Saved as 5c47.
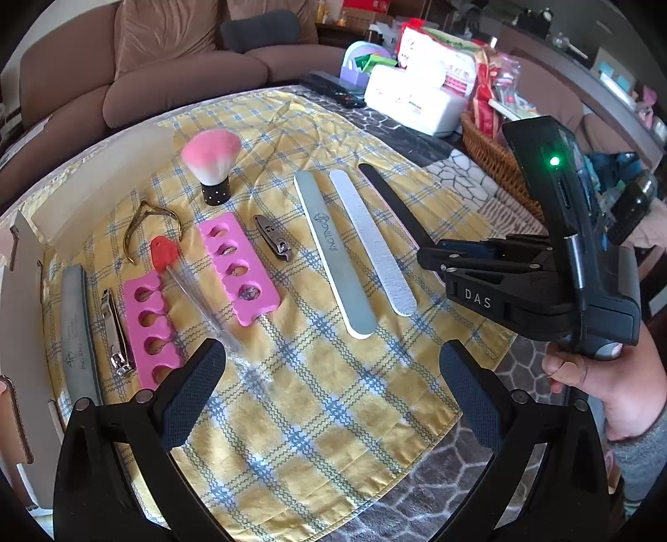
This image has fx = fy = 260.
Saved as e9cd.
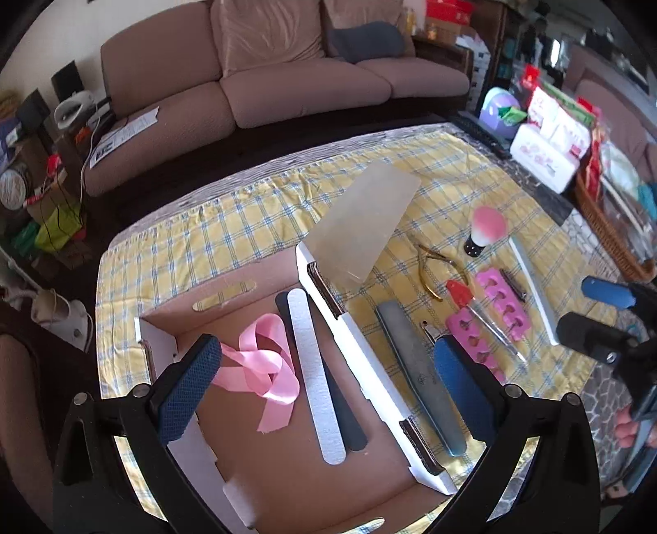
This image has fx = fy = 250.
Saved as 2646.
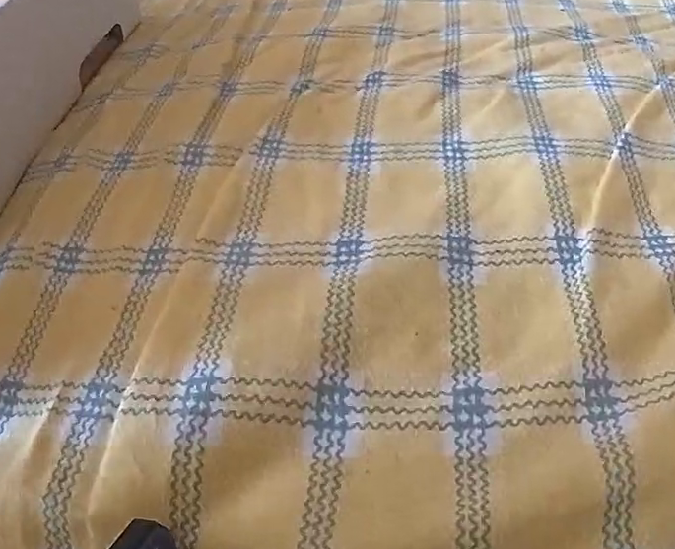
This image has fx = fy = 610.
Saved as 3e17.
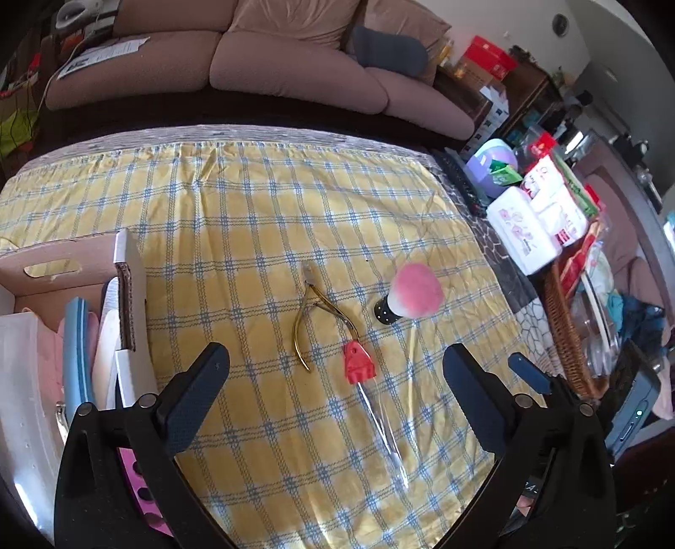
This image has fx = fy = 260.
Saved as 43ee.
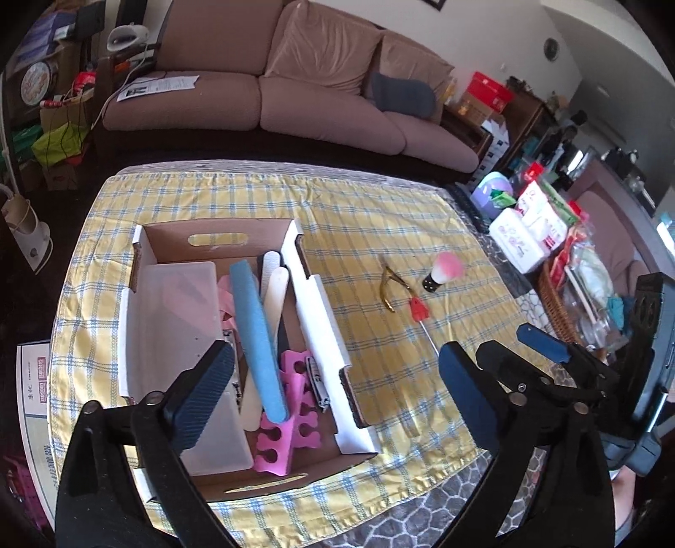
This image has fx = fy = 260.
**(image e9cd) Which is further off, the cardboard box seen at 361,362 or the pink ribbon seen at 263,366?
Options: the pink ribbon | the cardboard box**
the pink ribbon

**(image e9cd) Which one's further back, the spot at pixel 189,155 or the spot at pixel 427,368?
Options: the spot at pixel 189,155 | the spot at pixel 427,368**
the spot at pixel 189,155

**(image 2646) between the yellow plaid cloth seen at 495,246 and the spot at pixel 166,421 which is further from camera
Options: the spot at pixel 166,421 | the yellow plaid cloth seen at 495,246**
the yellow plaid cloth seen at 495,246

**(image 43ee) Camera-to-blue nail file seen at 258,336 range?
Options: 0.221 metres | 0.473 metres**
0.221 metres

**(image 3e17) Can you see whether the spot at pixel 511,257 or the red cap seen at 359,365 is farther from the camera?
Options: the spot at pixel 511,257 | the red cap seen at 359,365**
the spot at pixel 511,257

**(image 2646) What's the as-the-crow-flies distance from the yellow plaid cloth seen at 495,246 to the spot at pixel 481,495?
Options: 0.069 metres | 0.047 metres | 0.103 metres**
0.069 metres

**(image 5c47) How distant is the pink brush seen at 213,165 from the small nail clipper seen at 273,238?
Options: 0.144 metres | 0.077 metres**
0.077 metres

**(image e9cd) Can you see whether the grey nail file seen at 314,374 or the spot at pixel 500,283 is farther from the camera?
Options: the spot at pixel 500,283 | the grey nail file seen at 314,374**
the spot at pixel 500,283

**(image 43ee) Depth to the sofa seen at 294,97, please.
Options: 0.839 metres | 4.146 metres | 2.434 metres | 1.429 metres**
0.839 metres

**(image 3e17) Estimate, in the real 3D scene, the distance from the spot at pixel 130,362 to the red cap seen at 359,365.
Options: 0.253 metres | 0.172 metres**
0.172 metres

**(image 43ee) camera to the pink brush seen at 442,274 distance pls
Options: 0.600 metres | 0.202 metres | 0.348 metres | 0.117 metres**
0.348 metres

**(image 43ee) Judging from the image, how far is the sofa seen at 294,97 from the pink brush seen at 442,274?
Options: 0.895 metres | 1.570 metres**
0.895 metres

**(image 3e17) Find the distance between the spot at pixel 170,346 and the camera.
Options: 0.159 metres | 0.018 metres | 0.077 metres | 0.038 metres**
0.159 metres

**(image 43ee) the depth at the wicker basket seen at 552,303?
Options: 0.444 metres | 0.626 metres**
0.444 metres

